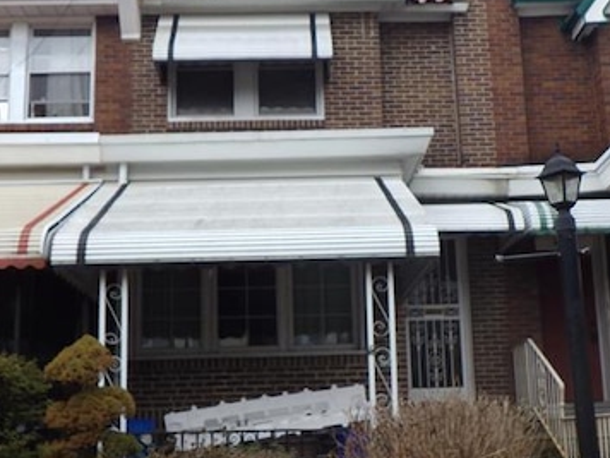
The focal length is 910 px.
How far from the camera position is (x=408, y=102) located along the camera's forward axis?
1432 cm

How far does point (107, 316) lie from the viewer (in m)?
11.4

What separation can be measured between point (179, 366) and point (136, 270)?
1.52 m

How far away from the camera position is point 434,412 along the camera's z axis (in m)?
7.76

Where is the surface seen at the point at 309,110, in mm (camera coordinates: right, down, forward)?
(66, -1782, 13890)

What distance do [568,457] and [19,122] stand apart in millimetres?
9111

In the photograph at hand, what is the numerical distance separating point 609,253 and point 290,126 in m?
5.17

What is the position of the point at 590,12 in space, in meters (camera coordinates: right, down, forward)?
(4.33, -3.27, 13.94)

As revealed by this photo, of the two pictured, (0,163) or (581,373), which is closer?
(581,373)

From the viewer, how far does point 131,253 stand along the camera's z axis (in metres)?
9.88

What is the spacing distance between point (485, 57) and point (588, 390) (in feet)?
31.8

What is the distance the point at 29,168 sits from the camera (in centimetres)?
1273

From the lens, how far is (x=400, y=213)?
34.5 ft

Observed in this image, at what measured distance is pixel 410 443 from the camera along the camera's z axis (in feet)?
24.6

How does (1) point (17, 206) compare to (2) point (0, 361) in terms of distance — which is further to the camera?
(1) point (17, 206)

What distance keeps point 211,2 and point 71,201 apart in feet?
13.5

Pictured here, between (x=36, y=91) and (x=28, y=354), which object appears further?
(x=36, y=91)

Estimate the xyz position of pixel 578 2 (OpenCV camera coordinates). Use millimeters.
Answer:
(4319, -3568, 14538)

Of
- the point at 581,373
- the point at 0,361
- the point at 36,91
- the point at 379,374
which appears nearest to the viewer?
the point at 581,373

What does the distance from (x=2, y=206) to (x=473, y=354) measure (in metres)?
6.90

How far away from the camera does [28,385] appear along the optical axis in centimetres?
909

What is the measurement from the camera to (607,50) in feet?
45.8

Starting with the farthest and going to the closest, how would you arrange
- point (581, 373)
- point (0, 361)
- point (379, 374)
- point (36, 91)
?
point (36, 91) → point (379, 374) → point (0, 361) → point (581, 373)
